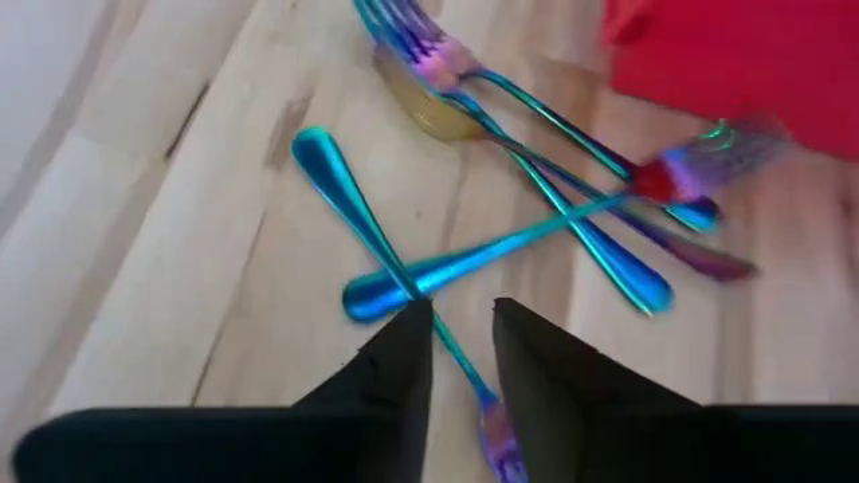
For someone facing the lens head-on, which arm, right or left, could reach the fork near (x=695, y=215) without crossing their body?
Left.
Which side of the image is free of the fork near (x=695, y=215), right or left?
Left.
